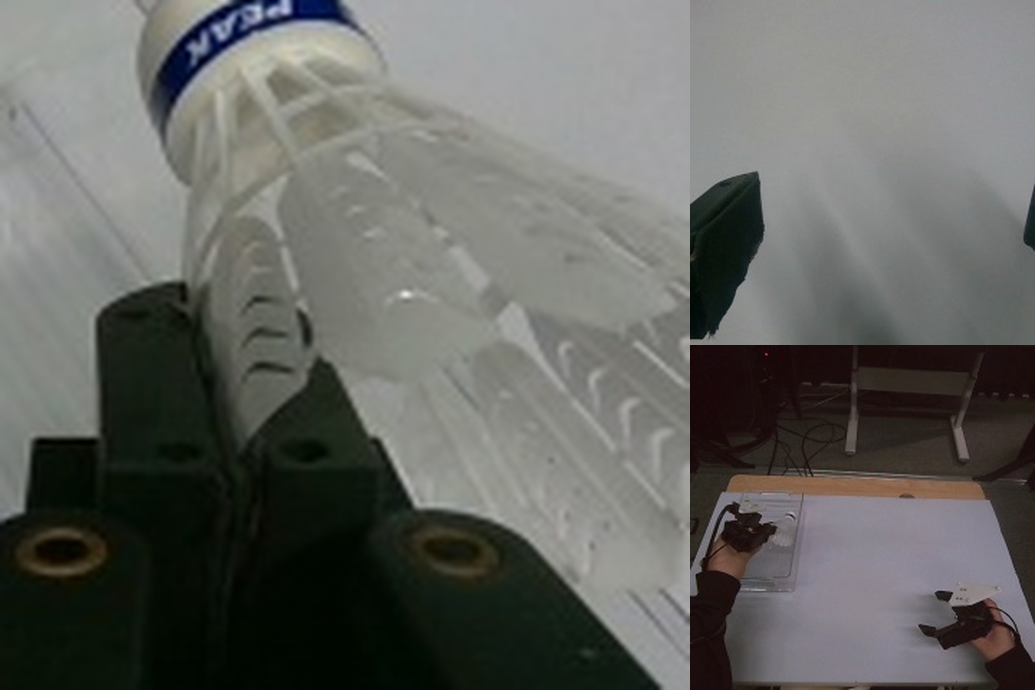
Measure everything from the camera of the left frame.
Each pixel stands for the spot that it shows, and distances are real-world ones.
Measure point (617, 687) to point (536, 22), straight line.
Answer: Somewhere around 252 millimetres.
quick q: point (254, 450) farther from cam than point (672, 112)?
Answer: No.
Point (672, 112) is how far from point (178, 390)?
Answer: Just about 221 millimetres.
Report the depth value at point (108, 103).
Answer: Close to 259 millimetres.
